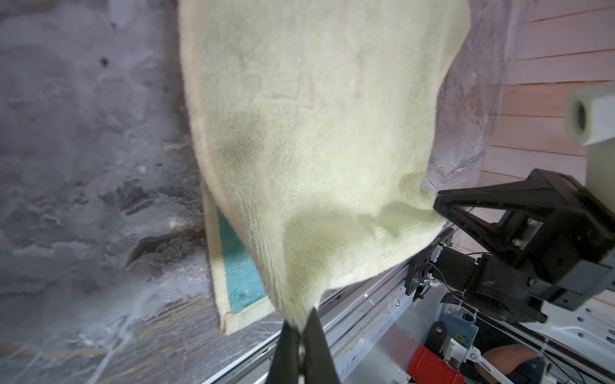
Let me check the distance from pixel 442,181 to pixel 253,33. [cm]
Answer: 36.1cm
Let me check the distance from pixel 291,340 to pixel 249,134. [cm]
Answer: 8.3cm
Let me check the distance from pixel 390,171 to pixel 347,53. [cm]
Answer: 10.1cm
